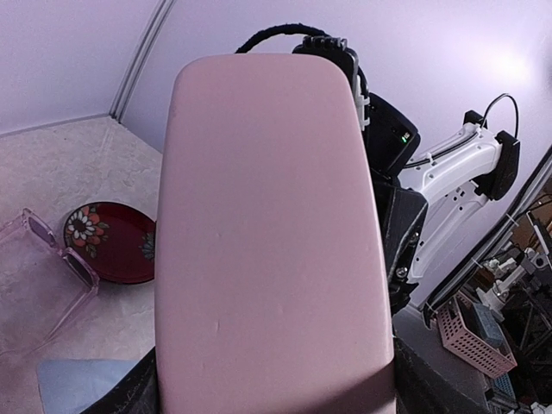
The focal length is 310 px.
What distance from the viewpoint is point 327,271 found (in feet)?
0.26

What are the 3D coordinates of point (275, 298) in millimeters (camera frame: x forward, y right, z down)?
(76, 0, 23)

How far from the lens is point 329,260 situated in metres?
0.08

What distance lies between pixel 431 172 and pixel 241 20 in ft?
1.84

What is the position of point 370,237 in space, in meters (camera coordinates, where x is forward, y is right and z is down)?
(0.084, 0.027, 0.009)

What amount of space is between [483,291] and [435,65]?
3.632 feet

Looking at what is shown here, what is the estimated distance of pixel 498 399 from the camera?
0.54m

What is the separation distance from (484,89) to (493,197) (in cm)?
32.1

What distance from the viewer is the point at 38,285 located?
0.892ft

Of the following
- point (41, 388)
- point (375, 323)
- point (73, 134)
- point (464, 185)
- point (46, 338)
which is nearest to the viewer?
point (375, 323)

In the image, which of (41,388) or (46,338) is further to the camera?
(46,338)

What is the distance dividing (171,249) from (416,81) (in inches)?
26.18

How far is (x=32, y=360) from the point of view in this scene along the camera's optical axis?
20.5 centimetres

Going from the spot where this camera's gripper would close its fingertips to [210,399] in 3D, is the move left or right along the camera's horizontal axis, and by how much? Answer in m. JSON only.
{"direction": "left", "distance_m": 0.018}

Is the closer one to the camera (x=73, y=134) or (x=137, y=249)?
(x=137, y=249)

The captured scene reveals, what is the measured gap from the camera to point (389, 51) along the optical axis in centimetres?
57.1

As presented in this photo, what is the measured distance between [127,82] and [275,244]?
0.83 metres

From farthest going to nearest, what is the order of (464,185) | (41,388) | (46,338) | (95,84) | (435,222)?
1. (95,84)
2. (435,222)
3. (464,185)
4. (46,338)
5. (41,388)

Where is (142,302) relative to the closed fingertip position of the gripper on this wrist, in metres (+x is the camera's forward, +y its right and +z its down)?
(0.258, -0.173, 0.071)

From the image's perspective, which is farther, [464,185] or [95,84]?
[95,84]

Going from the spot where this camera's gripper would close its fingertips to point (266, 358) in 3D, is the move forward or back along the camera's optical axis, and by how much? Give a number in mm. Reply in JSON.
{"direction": "back", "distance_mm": 24}

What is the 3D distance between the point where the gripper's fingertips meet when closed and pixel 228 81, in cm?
9.6

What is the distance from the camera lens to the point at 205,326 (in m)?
0.07

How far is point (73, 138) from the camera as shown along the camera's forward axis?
0.53m

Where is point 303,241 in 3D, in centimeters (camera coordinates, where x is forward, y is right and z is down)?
(8.2, 0.7, 0.9)

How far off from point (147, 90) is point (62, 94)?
250 millimetres

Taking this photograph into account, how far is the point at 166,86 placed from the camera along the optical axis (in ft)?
2.34
